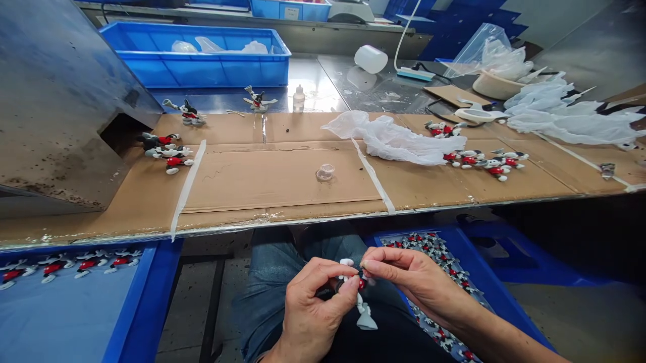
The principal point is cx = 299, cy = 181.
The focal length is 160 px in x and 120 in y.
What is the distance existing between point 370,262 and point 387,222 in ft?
2.823

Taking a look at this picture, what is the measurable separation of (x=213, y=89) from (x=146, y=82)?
186 mm

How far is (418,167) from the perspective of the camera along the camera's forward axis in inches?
15.03

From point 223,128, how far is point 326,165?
12.13 inches

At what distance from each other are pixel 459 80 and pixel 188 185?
4.385ft

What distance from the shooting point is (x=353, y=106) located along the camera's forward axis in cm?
53.7

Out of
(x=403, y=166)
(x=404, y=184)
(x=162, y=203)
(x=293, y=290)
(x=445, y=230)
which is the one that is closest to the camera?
(x=293, y=290)

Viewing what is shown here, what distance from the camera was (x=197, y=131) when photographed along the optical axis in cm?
40.5

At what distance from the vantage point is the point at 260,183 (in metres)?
0.317

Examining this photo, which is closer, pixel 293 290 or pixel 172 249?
pixel 293 290

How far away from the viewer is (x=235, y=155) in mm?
357

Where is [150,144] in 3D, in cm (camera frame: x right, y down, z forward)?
(-32.6, -10.9, 34.6)

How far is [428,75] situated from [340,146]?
2.615 ft

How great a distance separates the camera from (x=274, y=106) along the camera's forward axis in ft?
1.676

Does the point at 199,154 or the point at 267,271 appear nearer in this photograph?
the point at 199,154

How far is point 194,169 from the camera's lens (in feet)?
1.081

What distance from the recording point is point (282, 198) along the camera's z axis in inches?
11.80

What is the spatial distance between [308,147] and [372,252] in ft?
1.004

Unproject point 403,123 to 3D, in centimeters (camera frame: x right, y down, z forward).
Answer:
(32.9, -24.2, 49.5)

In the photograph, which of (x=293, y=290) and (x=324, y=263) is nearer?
(x=293, y=290)

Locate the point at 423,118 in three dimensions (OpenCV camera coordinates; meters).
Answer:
(0.424, -0.284, 0.533)

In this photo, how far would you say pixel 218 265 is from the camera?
28.35 inches

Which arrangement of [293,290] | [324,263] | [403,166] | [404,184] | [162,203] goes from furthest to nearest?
[403,166]
[404,184]
[162,203]
[324,263]
[293,290]
